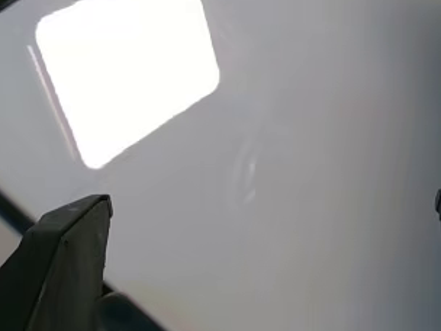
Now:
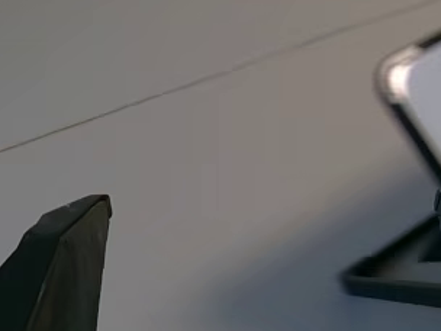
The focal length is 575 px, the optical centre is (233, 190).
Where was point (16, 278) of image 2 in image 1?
on the gripper
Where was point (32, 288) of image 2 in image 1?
on the gripper
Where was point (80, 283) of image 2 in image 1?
on the gripper
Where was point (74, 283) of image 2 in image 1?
on the gripper
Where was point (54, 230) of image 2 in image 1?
on the gripper
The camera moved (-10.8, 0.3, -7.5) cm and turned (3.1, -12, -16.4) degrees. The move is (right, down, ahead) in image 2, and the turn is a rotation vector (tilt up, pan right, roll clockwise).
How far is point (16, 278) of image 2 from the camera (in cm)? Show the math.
Same point in image 1: it moves with the camera, so can't triangulate
Estimated depth ≈ 9.2 cm
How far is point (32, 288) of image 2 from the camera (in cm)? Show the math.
Same point in image 1: it moves with the camera, so can't triangulate
Estimated depth ≈ 9.0 cm
